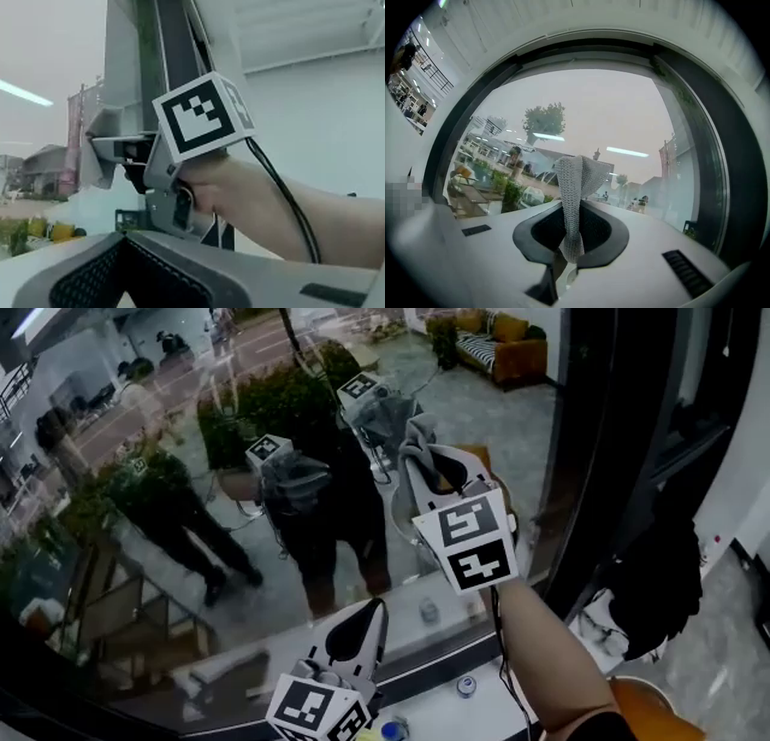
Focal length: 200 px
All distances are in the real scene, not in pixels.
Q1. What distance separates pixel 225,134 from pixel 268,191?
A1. Around 79 mm.

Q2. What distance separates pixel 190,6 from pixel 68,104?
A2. Around 830 mm.

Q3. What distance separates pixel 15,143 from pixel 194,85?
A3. Around 410 mm.

